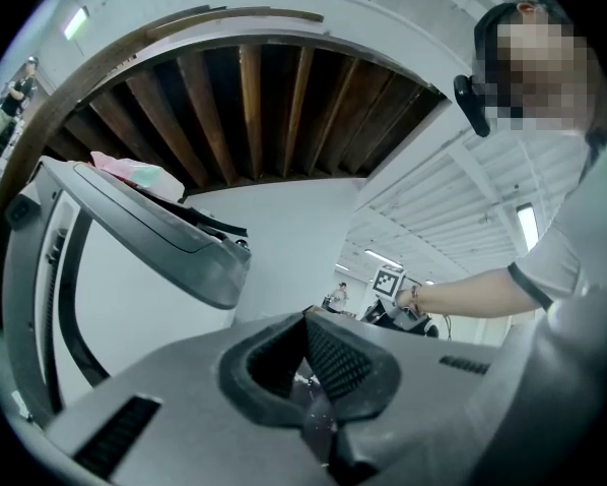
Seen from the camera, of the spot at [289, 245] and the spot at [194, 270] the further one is the spot at [289, 245].
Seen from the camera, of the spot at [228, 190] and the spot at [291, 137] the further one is the spot at [228, 190].
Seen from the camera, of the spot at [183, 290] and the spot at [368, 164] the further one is the spot at [368, 164].
